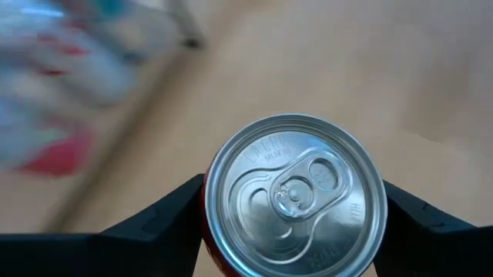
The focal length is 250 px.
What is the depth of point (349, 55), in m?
0.300
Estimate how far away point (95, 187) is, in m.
0.313
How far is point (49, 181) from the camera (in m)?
0.278
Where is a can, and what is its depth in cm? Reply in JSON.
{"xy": [295, 198], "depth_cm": 7.7}
